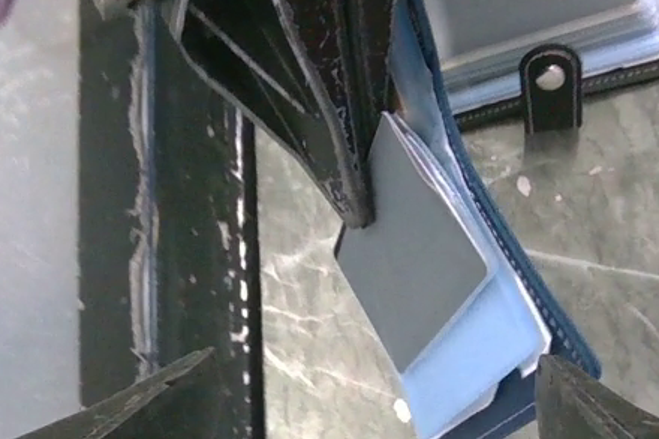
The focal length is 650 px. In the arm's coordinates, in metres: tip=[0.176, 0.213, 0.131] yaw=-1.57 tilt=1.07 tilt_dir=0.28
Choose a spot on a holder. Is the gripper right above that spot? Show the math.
Holder: pixel (486, 435)
Where the gripper would land: (447, 372)
Error right in the picture ~ 0.005 m
Error up in the picture ~ -0.019 m
Picture right, in the arm's axes = (cos(yaw), sin(yaw)) = (cos(-1.57), sin(-1.57)) = (0.001, -1.000)
Picture up, in the arm's axes = (-sin(yaw), cos(yaw)) = (1.000, 0.001)
Move = error right * picture right + error up * picture up = 0.005 * (0.001, -1.000) + (-0.019) * (1.000, 0.001) = (-0.019, -0.005) m
New position = tip + move = (0.176, 0.213) + (-0.019, -0.005) = (0.157, 0.208) m
Distance to move = sqrt((-0.019)**2 + (-0.005)**2) = 0.01965 m
Lined up (within 0.02 m)? 0.01965 < 0.02, so yes
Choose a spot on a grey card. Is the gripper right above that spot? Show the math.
Grey card: pixel (412, 255)
Where the gripper would land: (447, 372)
Error right in the picture ~ -0.007 m
Error up in the picture ~ 0.033 m
Picture right, in the arm's axes = (cos(yaw), sin(yaw)) = (cos(-1.57), sin(-1.57)) = (0.001, -1.000)
Picture up, in the arm's axes = (-sin(yaw), cos(yaw)) = (1.000, 0.001)
Move = error right * picture right + error up * picture up = -0.007 * (0.001, -1.000) + 0.033 * (1.000, 0.001) = (0.033, 0.007) m
New position = tip + move = (0.176, 0.213) + (0.033, 0.007) = (0.209, 0.220) m
Distance to move = sqrt(0.033**2 + 0.007**2) = 0.034 m
Lined up (within 0.02 m)? 0.034 >= 0.02, so no
